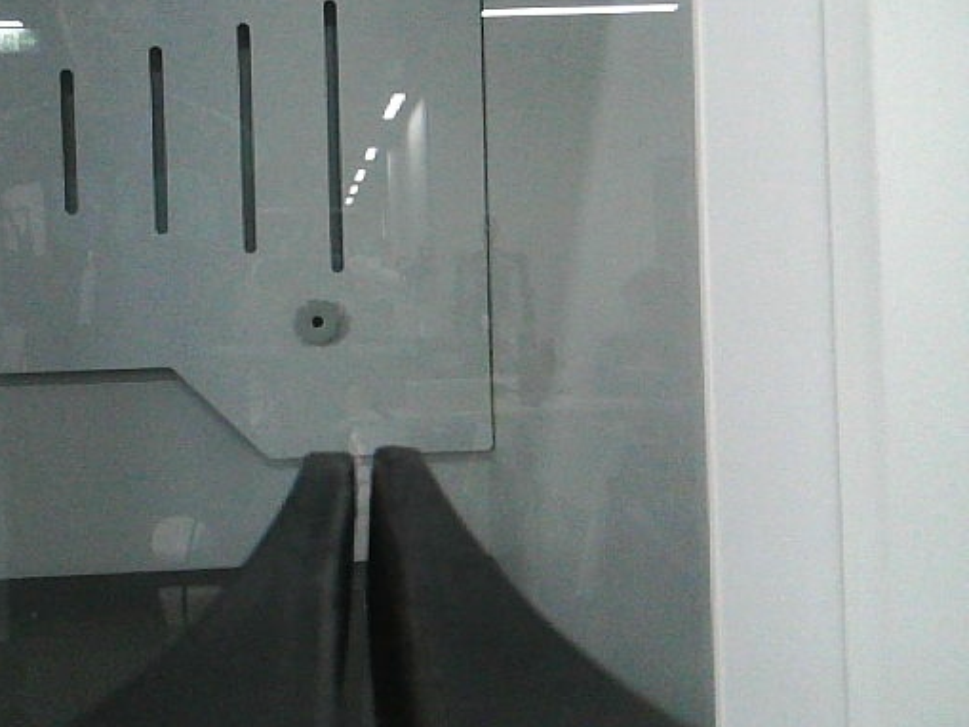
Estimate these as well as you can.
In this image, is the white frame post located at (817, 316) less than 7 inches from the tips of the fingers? no
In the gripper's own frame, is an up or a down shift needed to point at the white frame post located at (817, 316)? down
